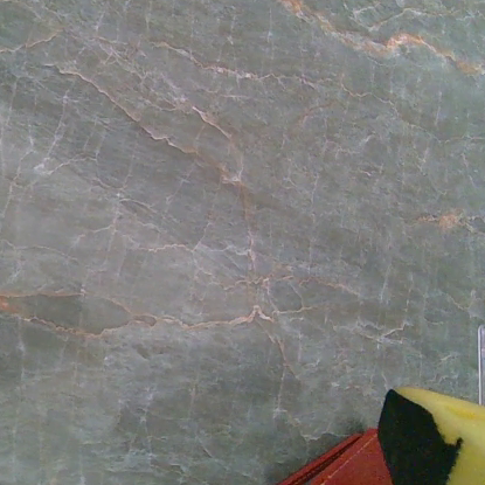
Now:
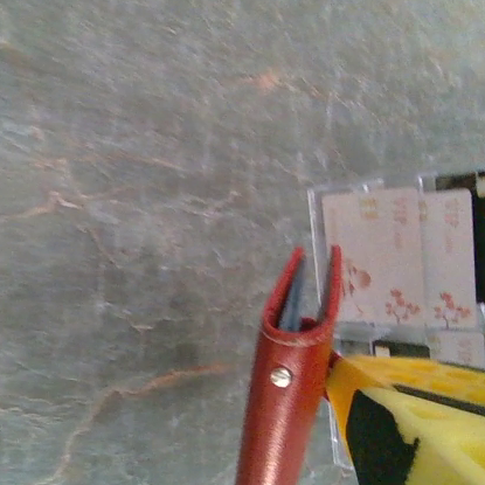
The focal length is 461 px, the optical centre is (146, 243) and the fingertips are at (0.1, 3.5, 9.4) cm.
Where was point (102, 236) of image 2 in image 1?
[287, 348]
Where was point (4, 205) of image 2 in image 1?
[217, 312]
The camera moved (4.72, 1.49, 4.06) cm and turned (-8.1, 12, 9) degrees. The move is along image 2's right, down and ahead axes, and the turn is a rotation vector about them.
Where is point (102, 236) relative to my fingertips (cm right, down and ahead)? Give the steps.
Same point in image 1: (287, 348)
Lens distortion: small
Without the rotation = (287, 348) rotated by (8.1, -12, -9) degrees = (194, 264)
Parallax in x = 194 − 102 = 92 px
Pixels from centre = 194 − 146 = 48 px
Depth = (focal length × move right − pixels from centre × move ahead) / parallax = (461 × 4.72 − 48 × 4.06) / 92 = (2175.92 − 194.88) / 92 = 1981.04 / 92 = 21.5 cm
Right of the camera = (x − centre x) × depth / focal length = (102 − 146) × 21.5 / 461 = -2.1 cm
Down from the camera = (y − centre y) × depth / focal length = (236 − 243) × 21.5 / 461 = -0.3 cm
From the fingertips = (right, down, depth) − fingertips = (-2.1, -0.3, 21.5) − (0.1, 3.5, 9.4) = (-2.2, -3.8, 12.1) cm
Is that point where the fingertips would close? no
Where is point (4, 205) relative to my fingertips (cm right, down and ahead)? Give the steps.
Same point in image 1: (217, 312)
Lens distortion: small
Without the rotation = (217, 312) rotated by (8.1, -12, -9) degrees = (125, 242)
Parallax in x = 125 − 4 = 121 px
Pixels from centre = 125 − 146 = -21 px
Depth = (focal length × move right − pixels from centre × move ahead) / parallax = (461 × 4.72 − (-21) × 4.06) / 121 = (2175.92 − (-85.26)) / 121 = 2261.18 / 121 = 18.7 cm
Right of the camera = (x − centre x) × depth / focal length = (4 − 146) × 18.7 / 461 = -5.8 cm
Down from the camera = (y − centre y) × depth / focal length = (205 − 243) × 18.7 / 461 = -1.5 cm
From the fingertips = (right, down, depth) − fingertips = (-5.8, -1.5, 18.7) − (0.1, 3.5, 9.4) = (-5.9, -5.0, 9.3) cm
Is that point where the fingertips would close? no
